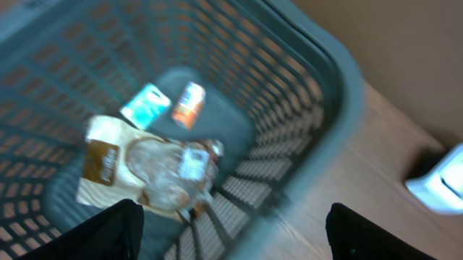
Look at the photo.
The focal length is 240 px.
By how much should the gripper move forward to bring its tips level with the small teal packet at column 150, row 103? That'd be 12.9 in.
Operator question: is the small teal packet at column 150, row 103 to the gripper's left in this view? yep
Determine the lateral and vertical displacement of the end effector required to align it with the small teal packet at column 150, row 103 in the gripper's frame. Go 5.8 in left and 2.7 in down.
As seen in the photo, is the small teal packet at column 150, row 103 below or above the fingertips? In the photo, the small teal packet at column 150, row 103 is above the fingertips.
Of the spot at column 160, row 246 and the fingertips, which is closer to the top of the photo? The fingertips are closer to the top edge than the spot at column 160, row 246.
